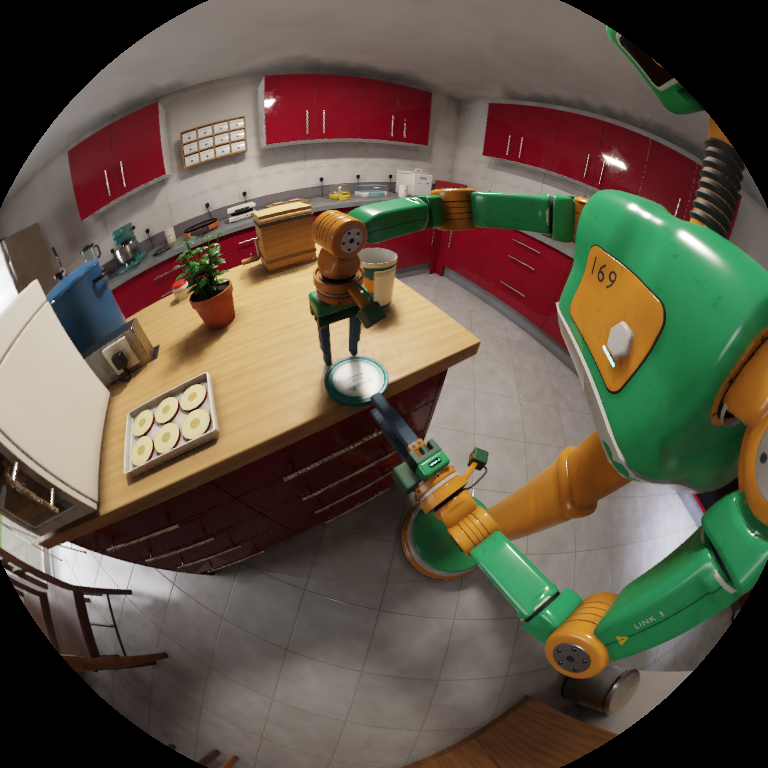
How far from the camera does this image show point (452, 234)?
7.520 ft

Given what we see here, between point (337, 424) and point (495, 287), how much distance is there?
2276 mm

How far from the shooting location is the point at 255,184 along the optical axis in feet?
5.163

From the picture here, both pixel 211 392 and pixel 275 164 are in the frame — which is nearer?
pixel 211 392

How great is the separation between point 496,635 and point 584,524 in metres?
0.798

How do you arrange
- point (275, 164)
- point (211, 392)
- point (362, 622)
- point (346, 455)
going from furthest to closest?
1. point (275, 164)
2. point (362, 622)
3. point (346, 455)
4. point (211, 392)

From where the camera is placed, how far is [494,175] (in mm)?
2022

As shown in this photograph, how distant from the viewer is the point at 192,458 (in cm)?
31.6

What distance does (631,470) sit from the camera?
4.77 inches

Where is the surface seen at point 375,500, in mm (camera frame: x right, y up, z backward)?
(-41, -565, -1146)

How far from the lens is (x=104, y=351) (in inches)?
13.27

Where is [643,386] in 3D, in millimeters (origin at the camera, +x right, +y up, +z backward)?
(184, -2, -113)

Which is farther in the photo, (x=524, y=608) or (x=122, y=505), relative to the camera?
(x=122, y=505)

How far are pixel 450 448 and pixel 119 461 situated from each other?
4.573 feet

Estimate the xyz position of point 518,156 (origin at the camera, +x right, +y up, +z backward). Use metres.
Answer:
(1.252, 2.117, -1.450)

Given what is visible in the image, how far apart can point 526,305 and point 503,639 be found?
2.396 m

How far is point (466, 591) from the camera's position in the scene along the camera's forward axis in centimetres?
84.3

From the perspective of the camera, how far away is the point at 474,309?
2.299 meters

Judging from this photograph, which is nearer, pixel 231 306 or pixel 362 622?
pixel 231 306

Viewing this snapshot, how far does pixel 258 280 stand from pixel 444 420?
47.60 inches

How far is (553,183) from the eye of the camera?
5.059ft

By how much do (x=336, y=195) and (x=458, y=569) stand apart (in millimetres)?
2600

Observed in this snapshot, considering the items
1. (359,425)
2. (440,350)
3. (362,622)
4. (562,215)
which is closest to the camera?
(562,215)
